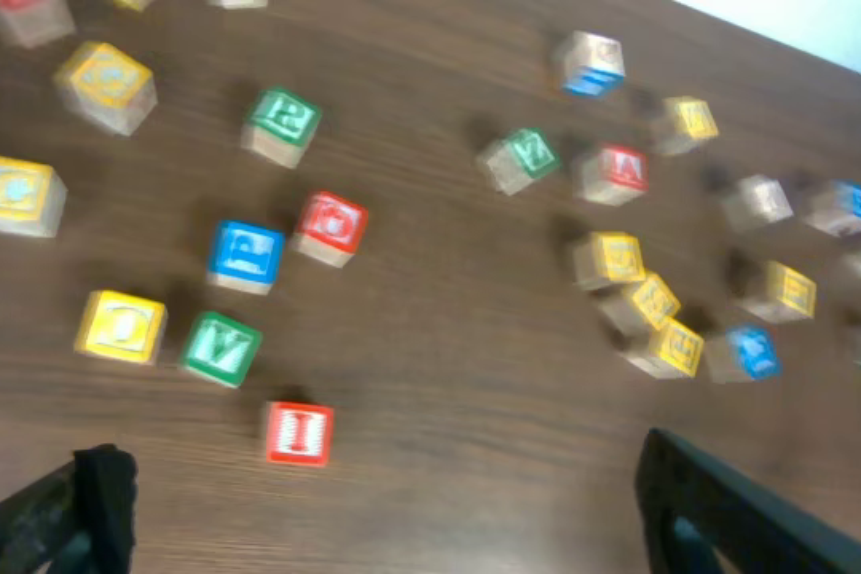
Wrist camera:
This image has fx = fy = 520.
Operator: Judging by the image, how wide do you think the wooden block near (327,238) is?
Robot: 3.5 centimetres
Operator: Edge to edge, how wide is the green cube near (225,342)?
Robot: 3.4 centimetres
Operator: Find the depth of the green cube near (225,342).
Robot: 26.7 centimetres
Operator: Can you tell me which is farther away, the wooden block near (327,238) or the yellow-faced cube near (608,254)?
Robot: The yellow-faced cube
